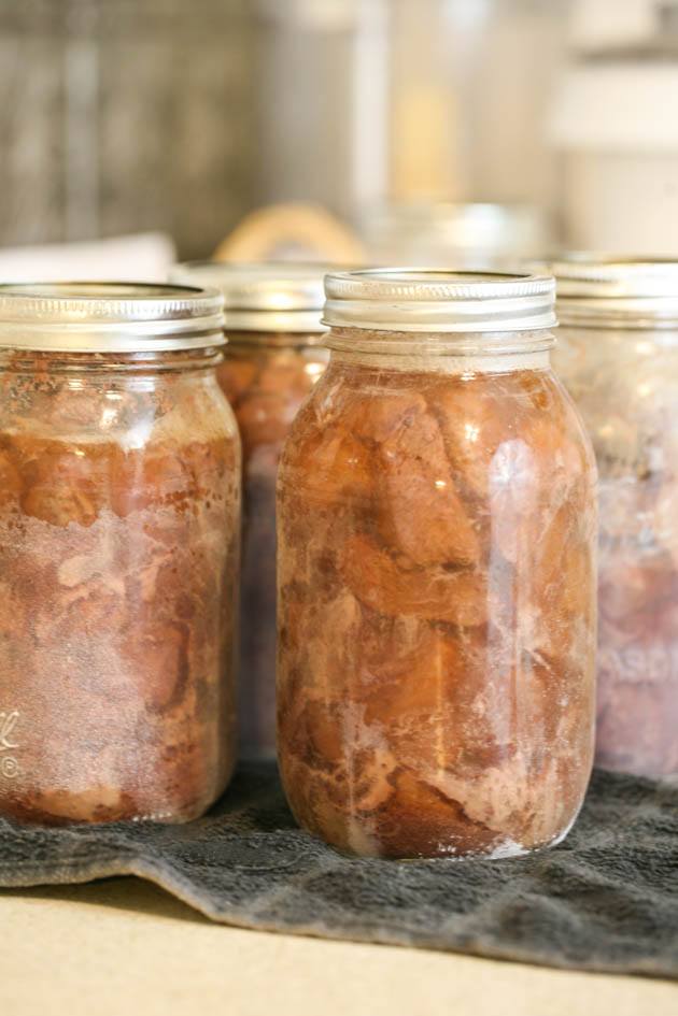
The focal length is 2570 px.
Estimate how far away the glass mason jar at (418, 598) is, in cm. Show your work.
Endpoints: (436, 272), (436, 857)
Physical size ≈ 16.0 cm
Size in the image = 857 − 272 = 585 px
Depth = focal length × physical size / size in the image = 2570 × 16.0 / 585 = 70.3 cm
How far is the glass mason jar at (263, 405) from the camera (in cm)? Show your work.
Endpoints: (247, 263), (269, 760)
Physical size ≈ 15.5 cm
Size in the image = √((269 − 247)² + (760 − 263)²) = 497 px
Depth = focal length × physical size / size in the image = 2570 × 15.5 / 497 = 80.2 cm
